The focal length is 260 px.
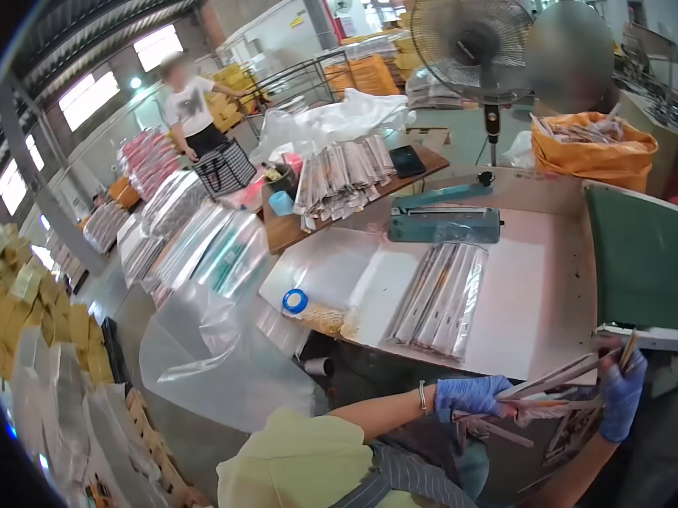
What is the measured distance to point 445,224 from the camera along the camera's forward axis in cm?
64.6

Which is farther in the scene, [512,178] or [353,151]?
[353,151]

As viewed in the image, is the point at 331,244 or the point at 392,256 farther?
the point at 331,244

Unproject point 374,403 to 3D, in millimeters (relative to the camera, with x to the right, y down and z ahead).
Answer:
(47, 224, 338)

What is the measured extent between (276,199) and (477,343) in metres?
0.655

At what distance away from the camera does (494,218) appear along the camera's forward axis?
58.6 cm

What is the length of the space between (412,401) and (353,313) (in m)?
0.346

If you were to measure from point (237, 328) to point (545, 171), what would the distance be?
0.904 m

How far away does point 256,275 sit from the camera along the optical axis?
1.078 m

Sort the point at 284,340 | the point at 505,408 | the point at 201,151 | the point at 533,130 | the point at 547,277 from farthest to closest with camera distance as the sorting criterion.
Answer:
the point at 201,151 → the point at 284,340 → the point at 533,130 → the point at 547,277 → the point at 505,408

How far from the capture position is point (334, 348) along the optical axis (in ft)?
3.565

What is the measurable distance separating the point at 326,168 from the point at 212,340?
0.570 meters

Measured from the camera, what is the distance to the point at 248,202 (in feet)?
4.024

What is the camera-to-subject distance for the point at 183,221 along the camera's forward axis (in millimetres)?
1639

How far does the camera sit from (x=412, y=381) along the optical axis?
909 mm

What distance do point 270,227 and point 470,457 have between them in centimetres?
82.7

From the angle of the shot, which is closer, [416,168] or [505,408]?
[505,408]

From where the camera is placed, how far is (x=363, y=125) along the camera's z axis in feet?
4.974

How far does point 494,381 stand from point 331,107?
2006mm

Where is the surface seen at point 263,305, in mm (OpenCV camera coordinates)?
(-288, 196, 957)

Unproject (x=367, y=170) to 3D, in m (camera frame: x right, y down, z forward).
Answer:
(0.079, -0.242, 0.722)

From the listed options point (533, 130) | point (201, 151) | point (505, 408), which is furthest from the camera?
point (201, 151)

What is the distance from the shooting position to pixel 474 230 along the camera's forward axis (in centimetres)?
61.4
